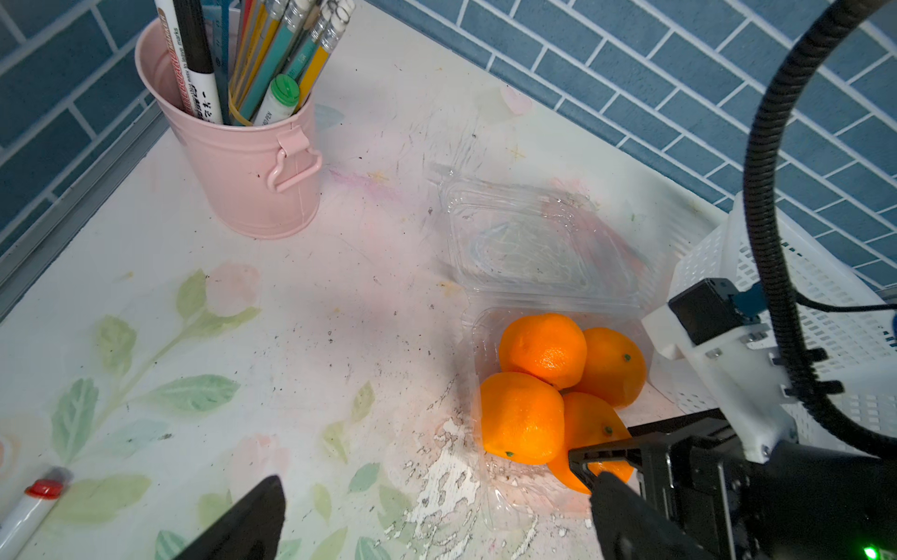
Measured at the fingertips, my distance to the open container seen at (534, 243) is 33 centimeters.
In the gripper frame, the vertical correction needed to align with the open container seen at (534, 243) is 3 centimeters down.
